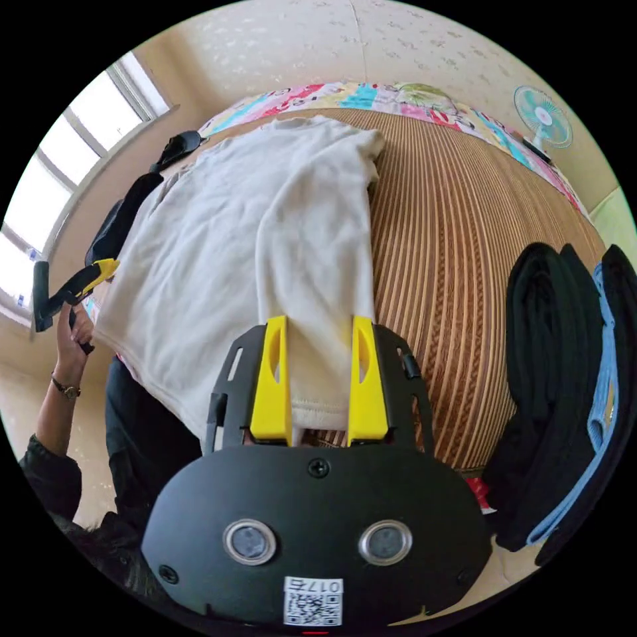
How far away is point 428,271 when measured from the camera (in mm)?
222

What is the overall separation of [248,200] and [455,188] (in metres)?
0.409

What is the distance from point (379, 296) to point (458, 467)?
0.802ft

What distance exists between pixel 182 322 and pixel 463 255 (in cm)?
43.8

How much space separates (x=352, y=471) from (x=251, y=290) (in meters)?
0.231

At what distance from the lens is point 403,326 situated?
21.0 cm

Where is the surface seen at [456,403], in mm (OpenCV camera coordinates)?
(165, 94, 178)

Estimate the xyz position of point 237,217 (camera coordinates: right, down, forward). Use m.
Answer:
(-0.145, -0.188, 0.274)

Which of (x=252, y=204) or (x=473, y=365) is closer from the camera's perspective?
(x=473, y=365)

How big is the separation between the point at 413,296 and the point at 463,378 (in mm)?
123

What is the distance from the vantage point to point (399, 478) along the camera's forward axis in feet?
0.133

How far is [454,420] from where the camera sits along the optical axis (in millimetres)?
173

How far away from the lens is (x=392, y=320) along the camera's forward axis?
0.214 m

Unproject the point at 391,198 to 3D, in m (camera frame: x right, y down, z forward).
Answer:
(0.123, -0.219, 0.265)

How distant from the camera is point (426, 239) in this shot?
234 mm

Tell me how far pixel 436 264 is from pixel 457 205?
0.164m

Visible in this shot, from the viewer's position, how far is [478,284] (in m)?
0.206

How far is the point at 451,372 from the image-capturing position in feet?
0.619

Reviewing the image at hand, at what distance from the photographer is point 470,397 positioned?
0.580 ft
